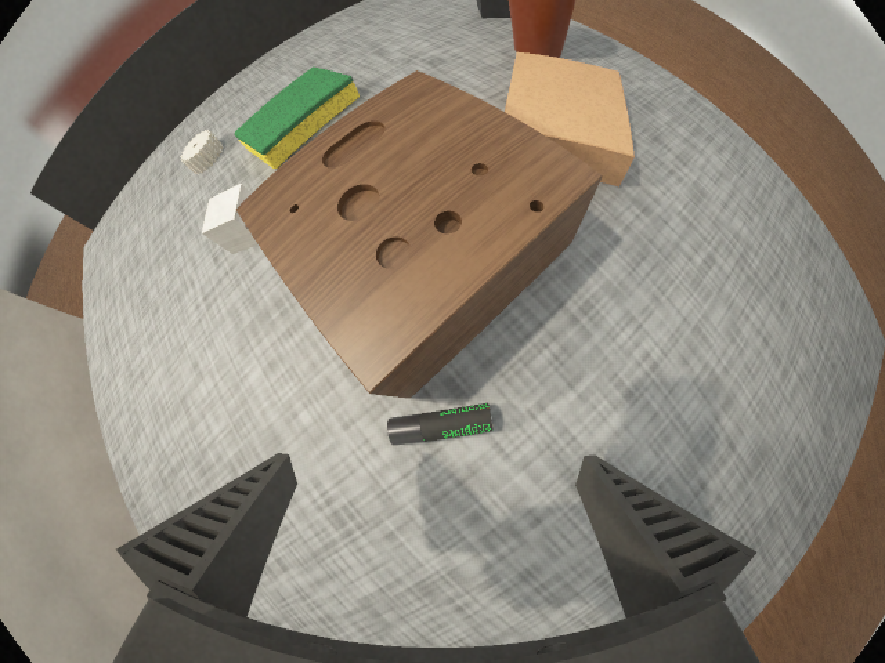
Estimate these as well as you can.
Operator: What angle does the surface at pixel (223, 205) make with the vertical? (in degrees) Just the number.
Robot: 90
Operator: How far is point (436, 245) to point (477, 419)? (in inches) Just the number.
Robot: 3
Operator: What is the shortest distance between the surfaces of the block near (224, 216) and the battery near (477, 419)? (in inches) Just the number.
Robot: 6
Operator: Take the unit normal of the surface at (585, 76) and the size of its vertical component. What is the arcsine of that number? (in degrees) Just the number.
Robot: 90
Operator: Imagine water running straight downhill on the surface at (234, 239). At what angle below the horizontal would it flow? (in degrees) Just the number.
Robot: 90
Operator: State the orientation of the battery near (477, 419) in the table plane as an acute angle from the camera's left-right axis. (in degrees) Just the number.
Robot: 9
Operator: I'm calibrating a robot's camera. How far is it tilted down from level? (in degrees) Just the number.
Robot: 75
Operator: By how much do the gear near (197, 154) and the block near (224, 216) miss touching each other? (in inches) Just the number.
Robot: 4
